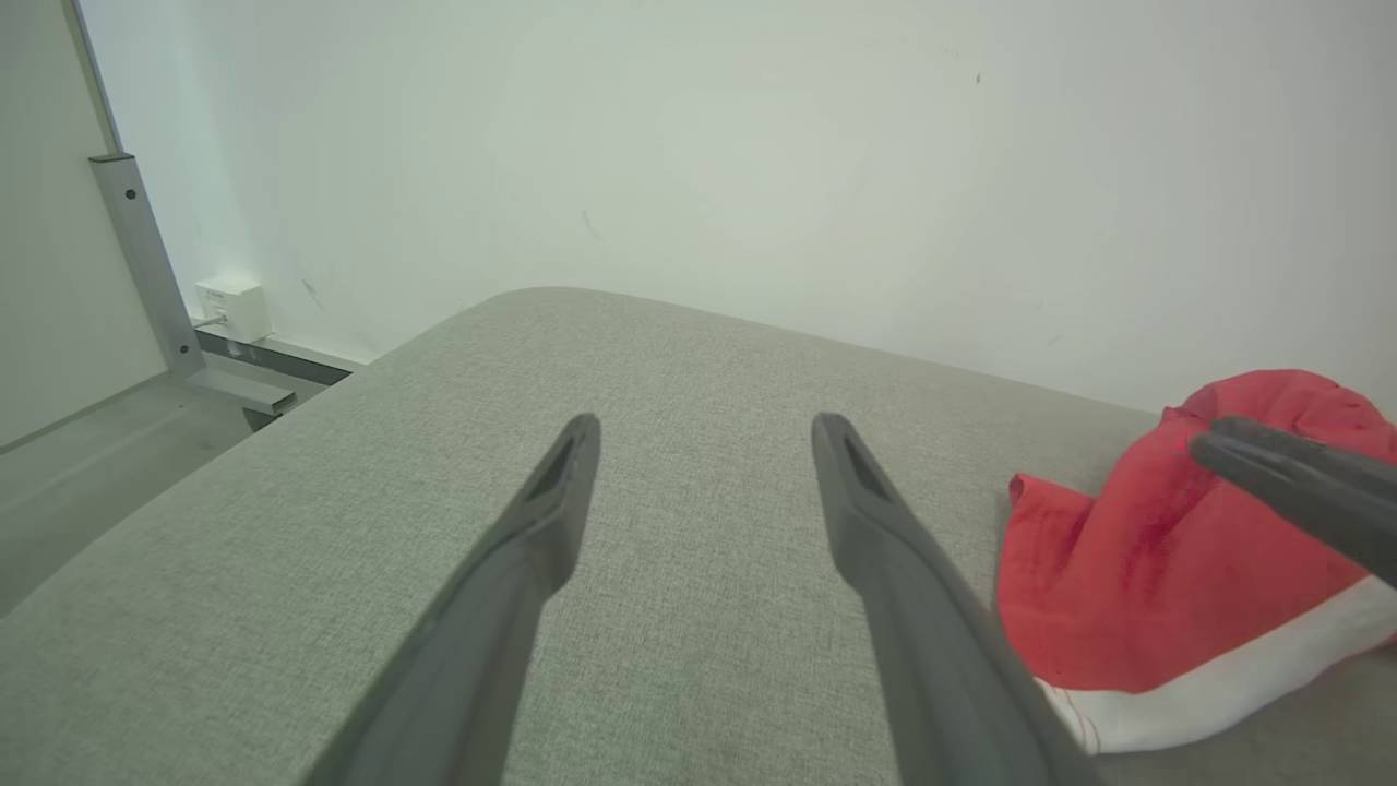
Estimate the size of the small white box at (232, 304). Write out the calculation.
Real span ≈ 10.8 cm
Opposite edges: (226, 277), (242, 342)
Apparent span = √((242 − 226)² + (342 − 277)²) = 67 px
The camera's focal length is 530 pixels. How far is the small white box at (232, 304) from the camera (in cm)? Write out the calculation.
Distance = focal length × real span / apparent span = 530 × 10.8 / 67 = 85.4 cm
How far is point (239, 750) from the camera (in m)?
0.16
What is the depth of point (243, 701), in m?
0.17
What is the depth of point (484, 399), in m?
0.34
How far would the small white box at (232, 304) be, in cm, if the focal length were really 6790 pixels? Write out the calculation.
Distance = focal length × real span / apparent span = 6790 × 10.8 / 67 = 1094.5 cm
